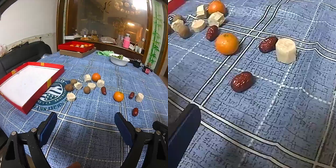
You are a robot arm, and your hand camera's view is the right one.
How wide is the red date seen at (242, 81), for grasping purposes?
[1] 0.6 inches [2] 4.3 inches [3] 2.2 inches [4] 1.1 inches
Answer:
4
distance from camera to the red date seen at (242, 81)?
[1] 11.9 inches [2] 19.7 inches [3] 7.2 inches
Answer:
3
